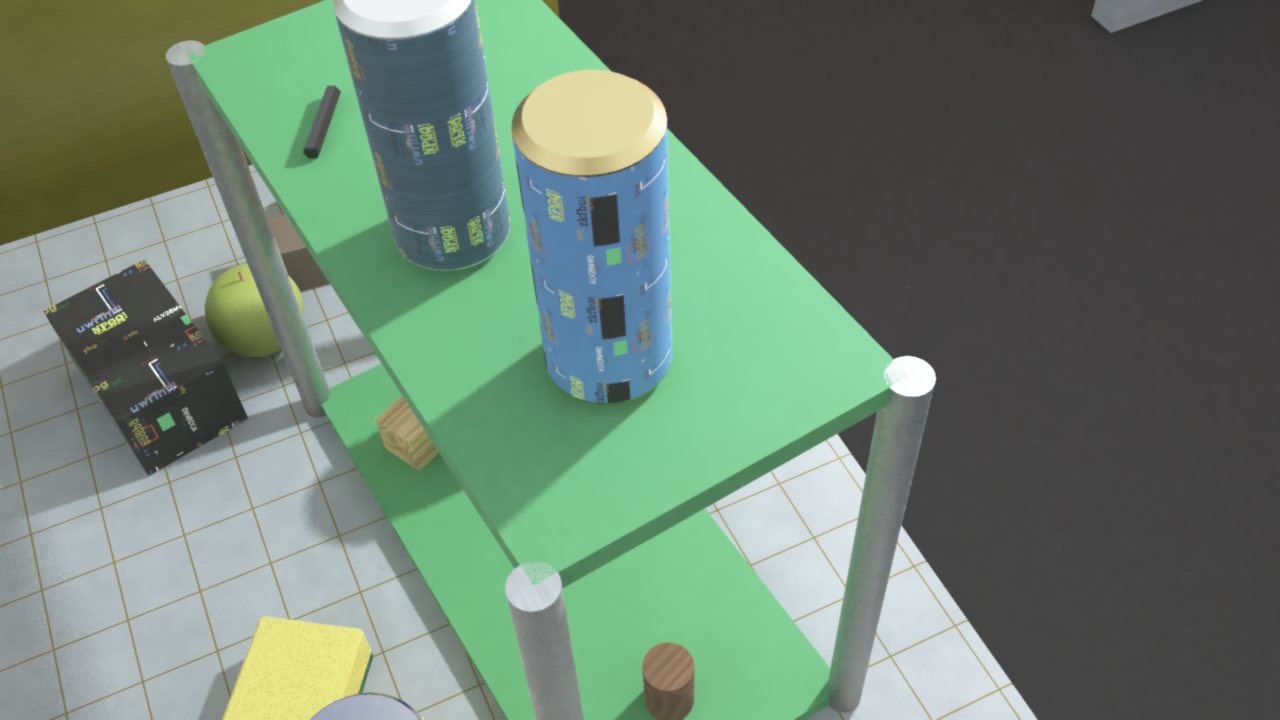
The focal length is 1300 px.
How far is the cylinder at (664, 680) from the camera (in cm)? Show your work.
Real size ≈ 2.8 cm
Endpoints: (643, 681), (693, 680)
Size in pixels = √((693 − 643)² + (681 − 680)²) = 50 px
Distance = focal length × real size ÷ size in pixels = 1300 × 2.8 ÷ 50 = 72.8 cm
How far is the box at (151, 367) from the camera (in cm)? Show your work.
Real size ≈ 13.8 cm
Endpoints: (96, 284), (201, 444)
Size in pixels = √((201 − 96)² + (444 − 284)²) = 191 px
Distance = focal length × real size ÷ size in pixels = 1300 × 13.8 ÷ 191 = 93.9 cm
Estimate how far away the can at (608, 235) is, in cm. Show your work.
Real size ≈ 5.1 cm
Endpoints: (528, 247), (668, 227)
Size in pixels = √((668 − 528)² + (247 − 227)²) = 141 px
Distance = focal length × real size ÷ size in pixels = 1300 × 5.1 ÷ 141 = 47.0 cm
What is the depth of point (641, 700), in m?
0.765
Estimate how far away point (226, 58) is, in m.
0.679
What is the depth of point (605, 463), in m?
0.511
